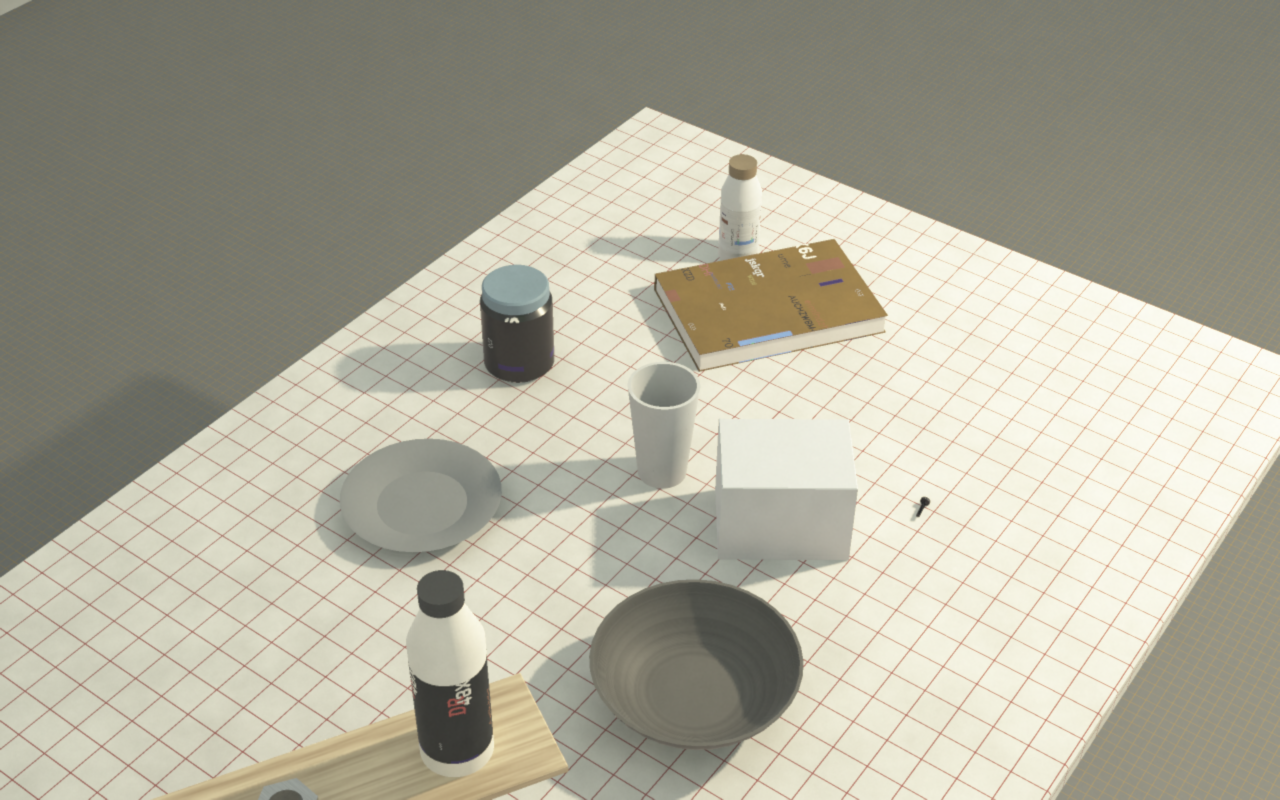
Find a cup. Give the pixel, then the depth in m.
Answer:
(663, 421), 1.519 m

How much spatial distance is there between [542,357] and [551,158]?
1558 millimetres

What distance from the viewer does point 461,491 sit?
1.576 metres

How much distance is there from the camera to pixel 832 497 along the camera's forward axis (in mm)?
1466

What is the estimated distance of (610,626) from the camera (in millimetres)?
1410

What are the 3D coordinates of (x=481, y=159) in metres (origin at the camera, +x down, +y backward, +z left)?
(-0.451, -3.179, 0.298)

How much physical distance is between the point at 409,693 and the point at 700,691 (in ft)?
0.791

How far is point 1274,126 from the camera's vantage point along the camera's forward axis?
328.3cm

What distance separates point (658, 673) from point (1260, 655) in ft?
3.954

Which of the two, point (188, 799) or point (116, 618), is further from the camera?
point (116, 618)

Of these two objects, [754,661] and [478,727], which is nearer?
[478,727]

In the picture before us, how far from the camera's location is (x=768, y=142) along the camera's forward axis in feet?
10.594

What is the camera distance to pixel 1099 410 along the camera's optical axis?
1673 millimetres

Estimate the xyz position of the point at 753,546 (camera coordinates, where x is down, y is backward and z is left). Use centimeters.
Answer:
(13.0, -150.7, -10.1)

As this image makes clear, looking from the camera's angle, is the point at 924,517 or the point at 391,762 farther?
the point at 924,517

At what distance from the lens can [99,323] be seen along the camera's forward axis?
2.805m

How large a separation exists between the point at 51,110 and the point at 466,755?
8.212 ft

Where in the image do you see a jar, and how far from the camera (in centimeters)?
(517, 323), 164.0 centimeters

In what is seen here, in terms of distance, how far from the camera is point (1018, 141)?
3237 millimetres
